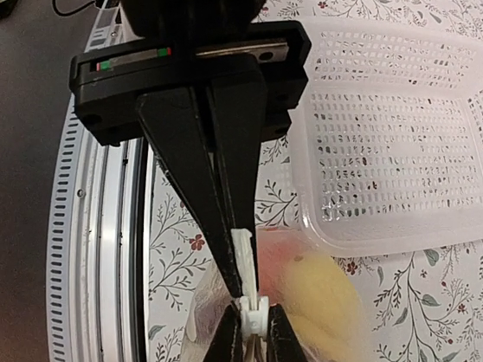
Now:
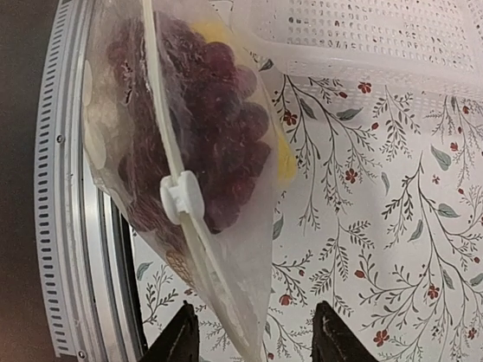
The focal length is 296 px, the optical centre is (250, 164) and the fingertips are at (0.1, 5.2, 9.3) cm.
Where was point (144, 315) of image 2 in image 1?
out of view
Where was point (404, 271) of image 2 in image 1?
[387, 349]
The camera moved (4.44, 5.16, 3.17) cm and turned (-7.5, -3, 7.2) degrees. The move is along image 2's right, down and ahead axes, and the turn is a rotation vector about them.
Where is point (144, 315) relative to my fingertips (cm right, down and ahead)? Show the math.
Same point in image 1: out of view, so can't triangulate
Depth by eye ≈ 28.0 cm
Right of the camera ≈ -11.6 cm
Down from the camera ≈ 16.5 cm
Offset = (right, down, depth) − fingertips = (-11.6, 16.5, 28.0) − (0.1, 5.2, 9.3) = (-11.7, 11.3, 18.7) cm
Between the fingers? no
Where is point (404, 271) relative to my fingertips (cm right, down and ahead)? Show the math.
Same point in image 1: (387, 349)
Lens distortion: too large to triangulate
Depth by eye ≈ 26.8 cm
Right of the camera ≈ 16.2 cm
Down from the camera ≈ 11.3 cm
Offset = (right, down, depth) − fingertips = (16.2, 11.3, 26.8) − (0.1, 5.2, 9.3) = (16.1, 6.1, 17.5) cm
Between the fingers? no
